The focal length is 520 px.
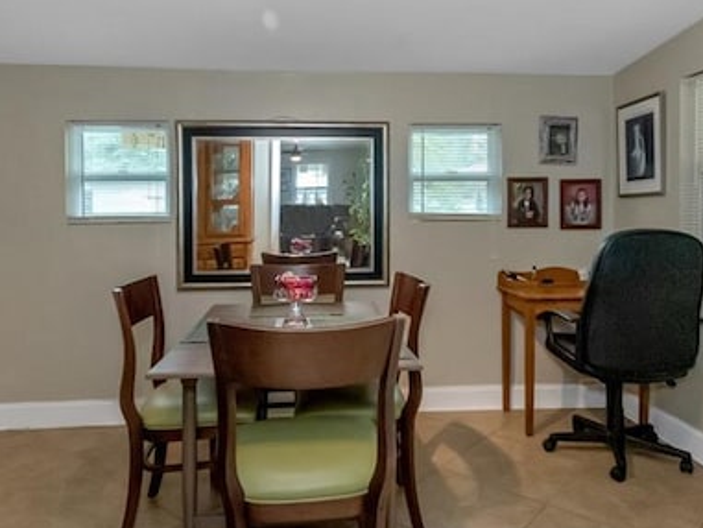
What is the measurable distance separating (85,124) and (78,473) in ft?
6.40

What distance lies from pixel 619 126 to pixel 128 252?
3.20 metres

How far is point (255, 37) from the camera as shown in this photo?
2.64 meters

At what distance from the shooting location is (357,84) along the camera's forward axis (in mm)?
3222

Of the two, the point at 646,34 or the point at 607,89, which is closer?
the point at 646,34

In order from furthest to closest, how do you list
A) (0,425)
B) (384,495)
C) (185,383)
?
(0,425)
(185,383)
(384,495)

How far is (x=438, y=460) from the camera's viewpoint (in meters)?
2.71

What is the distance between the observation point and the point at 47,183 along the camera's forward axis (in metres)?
3.09

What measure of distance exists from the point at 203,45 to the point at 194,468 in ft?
6.91

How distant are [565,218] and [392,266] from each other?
1.20 meters

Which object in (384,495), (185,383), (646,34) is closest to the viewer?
(384,495)

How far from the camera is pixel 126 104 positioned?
10.2ft

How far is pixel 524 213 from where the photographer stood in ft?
11.0

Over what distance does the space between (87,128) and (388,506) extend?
278 centimetres

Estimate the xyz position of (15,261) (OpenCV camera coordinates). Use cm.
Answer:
(-201, -3, 312)

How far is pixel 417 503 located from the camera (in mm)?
2133

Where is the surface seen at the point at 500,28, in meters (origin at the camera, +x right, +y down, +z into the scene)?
(0.76, -1.21, 2.55)

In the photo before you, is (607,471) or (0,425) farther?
(0,425)

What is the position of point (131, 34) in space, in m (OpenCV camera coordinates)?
(-1.13, -1.19, 2.59)

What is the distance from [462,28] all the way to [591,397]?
8.06 feet

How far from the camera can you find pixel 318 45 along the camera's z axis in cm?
276

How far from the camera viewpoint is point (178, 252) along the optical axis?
3.22 meters
